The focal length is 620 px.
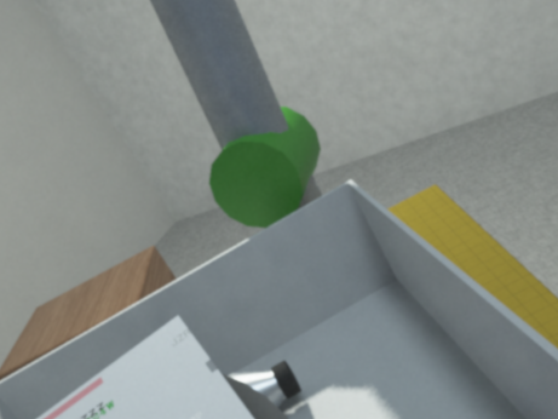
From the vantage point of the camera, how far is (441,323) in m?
0.523

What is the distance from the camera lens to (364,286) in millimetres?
629

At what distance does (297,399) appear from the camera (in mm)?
542

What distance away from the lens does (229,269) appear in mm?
599

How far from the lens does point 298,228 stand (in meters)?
0.600

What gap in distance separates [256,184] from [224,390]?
0.280 meters

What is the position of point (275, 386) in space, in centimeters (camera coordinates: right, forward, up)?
(-0.3, 51.3, -14.7)

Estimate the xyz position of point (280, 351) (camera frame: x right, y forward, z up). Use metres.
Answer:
(0.001, 0.623, -0.143)

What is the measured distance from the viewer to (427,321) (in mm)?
547

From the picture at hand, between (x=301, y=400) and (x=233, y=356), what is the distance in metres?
0.112

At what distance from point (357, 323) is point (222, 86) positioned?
0.861 ft

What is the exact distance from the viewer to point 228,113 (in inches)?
24.15

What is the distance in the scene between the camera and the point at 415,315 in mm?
563

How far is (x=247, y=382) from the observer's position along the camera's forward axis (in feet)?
1.683

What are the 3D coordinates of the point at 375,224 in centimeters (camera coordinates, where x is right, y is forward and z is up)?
(8.9, 57.0, -1.4)

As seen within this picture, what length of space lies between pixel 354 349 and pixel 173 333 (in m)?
0.197
